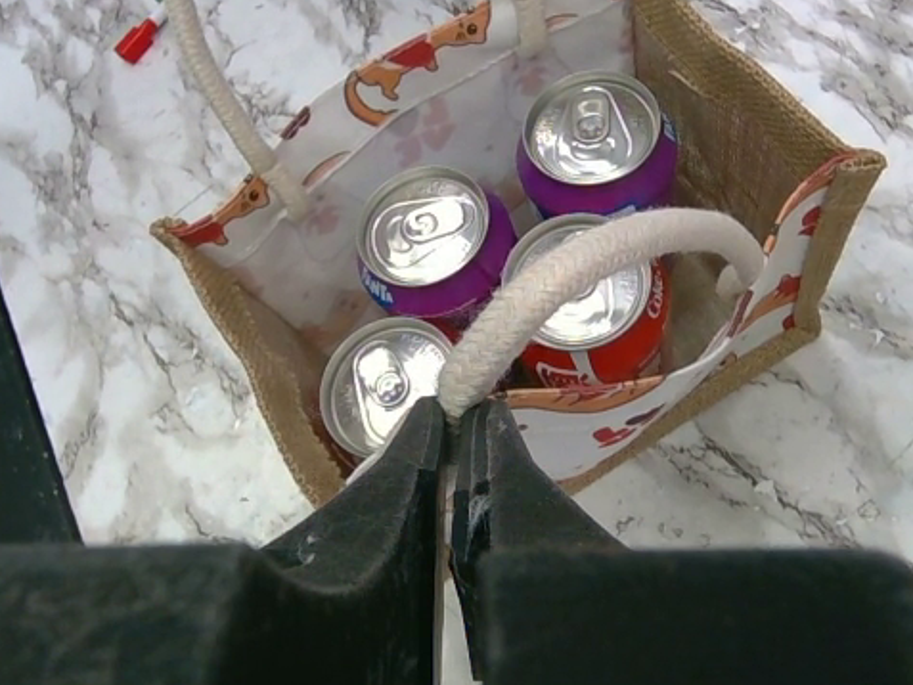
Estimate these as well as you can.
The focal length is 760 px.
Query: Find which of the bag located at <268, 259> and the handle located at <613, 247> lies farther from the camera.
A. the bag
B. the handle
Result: A
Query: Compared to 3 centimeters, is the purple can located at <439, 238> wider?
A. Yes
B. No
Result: A
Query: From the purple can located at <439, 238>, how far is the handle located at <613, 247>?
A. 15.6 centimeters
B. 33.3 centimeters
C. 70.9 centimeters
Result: A
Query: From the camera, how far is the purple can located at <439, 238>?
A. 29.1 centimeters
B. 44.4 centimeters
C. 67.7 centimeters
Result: A
